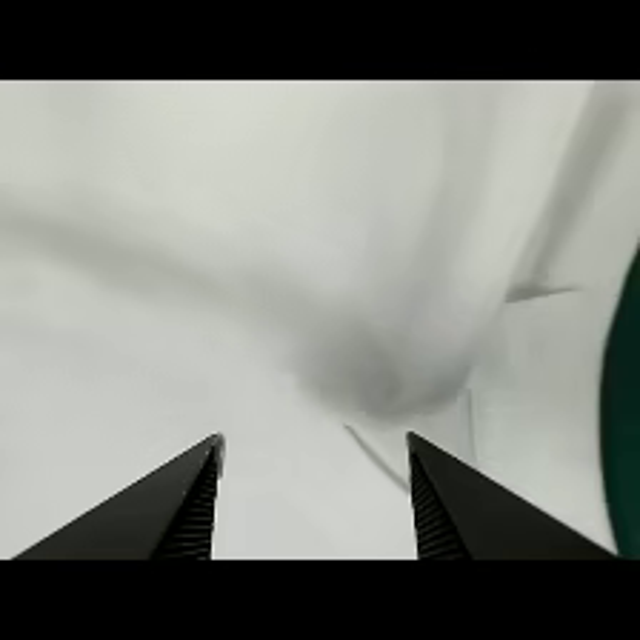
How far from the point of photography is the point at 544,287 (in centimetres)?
18.3

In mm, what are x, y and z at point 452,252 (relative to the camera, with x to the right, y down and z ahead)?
(49, -29, 185)

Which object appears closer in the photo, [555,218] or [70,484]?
[555,218]

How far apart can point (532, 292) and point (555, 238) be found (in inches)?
0.63

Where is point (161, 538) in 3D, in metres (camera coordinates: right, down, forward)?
(-0.021, 0.034, 0.121)

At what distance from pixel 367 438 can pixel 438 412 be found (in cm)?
2.5

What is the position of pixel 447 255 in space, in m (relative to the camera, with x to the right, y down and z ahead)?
(0.048, -0.028, 0.186)

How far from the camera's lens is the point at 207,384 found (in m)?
0.221

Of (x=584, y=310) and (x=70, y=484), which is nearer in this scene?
(x=584, y=310)

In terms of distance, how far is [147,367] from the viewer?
0.729 ft

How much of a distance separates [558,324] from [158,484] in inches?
4.79

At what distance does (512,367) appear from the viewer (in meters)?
0.194

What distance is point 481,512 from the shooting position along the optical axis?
0.119m

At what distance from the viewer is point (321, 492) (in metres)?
0.228

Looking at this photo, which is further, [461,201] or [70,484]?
[70,484]

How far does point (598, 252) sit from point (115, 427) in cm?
16.5

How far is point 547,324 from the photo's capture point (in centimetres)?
18.7

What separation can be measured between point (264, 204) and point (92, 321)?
0.072m

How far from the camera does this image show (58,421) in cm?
24.1

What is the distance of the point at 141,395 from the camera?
0.228 m

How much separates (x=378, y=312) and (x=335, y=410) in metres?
0.037
